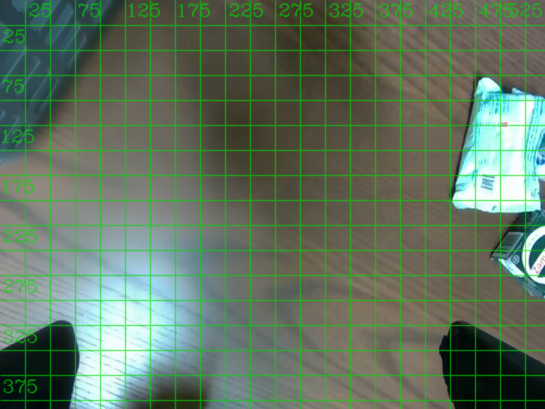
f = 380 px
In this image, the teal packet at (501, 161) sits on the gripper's right.
